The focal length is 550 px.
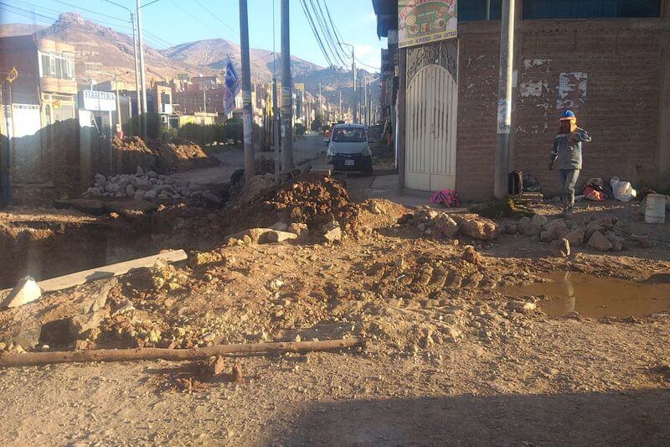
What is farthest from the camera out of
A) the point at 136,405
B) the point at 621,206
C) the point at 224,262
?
the point at 621,206

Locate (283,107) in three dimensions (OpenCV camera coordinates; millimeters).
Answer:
(-1683, -3777, 18031)

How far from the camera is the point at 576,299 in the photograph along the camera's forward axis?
617cm

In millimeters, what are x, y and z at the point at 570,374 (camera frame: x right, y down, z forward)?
(1791, 1145, 4191)

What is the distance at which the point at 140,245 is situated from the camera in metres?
12.1

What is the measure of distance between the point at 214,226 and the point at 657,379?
8853 millimetres

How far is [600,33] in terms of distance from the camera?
1127 cm

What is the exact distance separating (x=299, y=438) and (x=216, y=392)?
895 mm

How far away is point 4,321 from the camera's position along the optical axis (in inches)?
204

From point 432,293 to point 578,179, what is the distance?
22.6ft

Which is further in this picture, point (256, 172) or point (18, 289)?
point (256, 172)

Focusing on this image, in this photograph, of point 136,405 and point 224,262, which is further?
point 224,262

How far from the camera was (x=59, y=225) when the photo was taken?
40.2ft

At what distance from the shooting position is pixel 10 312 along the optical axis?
5320mm

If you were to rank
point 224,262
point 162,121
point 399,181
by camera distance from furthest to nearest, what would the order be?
point 162,121, point 399,181, point 224,262

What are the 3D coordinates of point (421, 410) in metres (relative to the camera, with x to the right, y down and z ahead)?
(0.58, 1.26, 3.71)

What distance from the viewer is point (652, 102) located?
11383mm

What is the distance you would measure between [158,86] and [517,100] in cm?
5844

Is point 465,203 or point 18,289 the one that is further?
point 465,203

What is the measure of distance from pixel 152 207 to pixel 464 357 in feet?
40.0

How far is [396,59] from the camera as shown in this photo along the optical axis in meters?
30.5

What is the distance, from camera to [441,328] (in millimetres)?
5027

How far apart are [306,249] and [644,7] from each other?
368 inches
